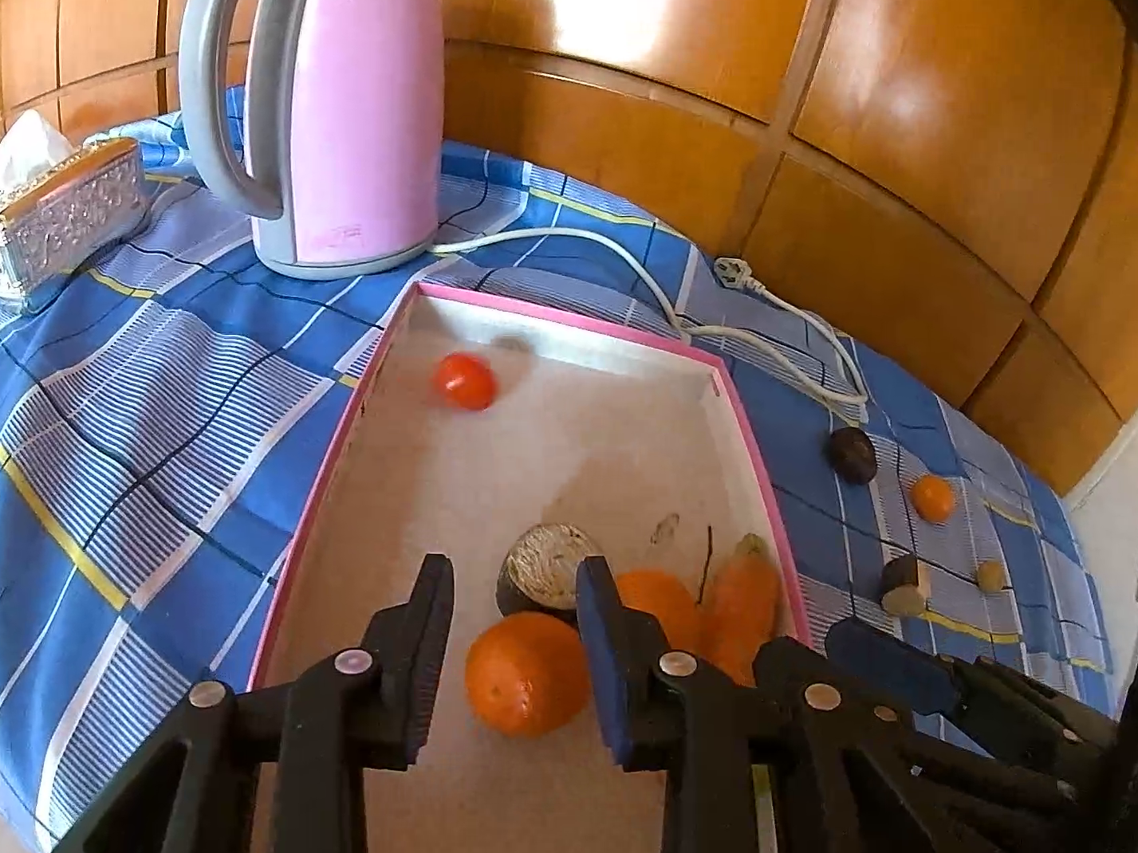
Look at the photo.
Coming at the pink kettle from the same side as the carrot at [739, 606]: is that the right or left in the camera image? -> right
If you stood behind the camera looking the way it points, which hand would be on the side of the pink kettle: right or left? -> left
